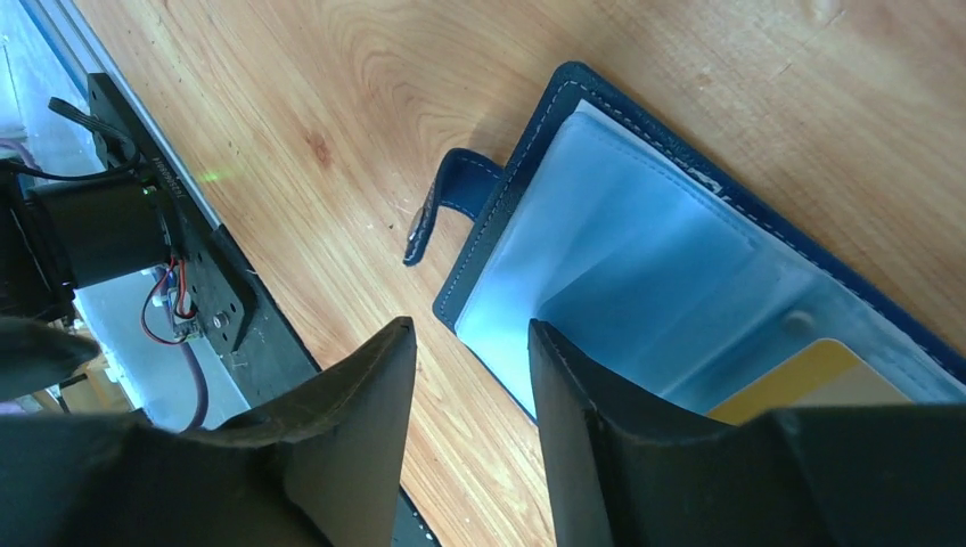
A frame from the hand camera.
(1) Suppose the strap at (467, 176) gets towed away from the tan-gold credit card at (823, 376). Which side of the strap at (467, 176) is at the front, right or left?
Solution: Left.
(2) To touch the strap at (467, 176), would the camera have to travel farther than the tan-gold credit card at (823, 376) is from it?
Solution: Yes.
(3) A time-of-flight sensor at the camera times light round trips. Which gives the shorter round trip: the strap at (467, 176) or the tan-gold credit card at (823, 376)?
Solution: The tan-gold credit card.
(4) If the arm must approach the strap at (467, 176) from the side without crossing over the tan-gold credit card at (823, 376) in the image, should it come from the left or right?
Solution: Left.
